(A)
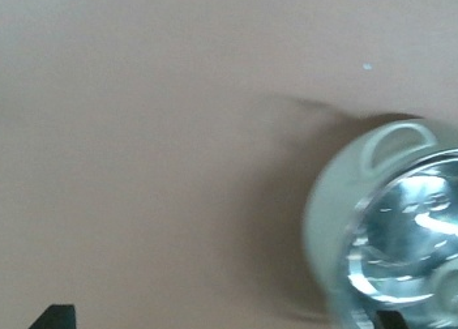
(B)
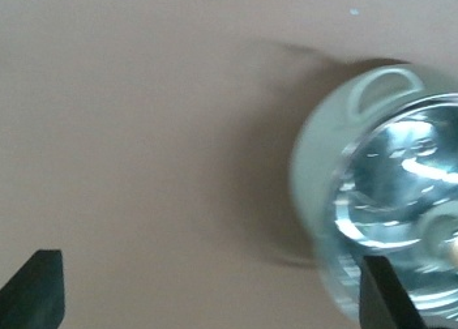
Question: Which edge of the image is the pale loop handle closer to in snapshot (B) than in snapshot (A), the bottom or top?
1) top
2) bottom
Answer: 1

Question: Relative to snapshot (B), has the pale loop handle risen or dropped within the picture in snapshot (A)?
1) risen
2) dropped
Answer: 2

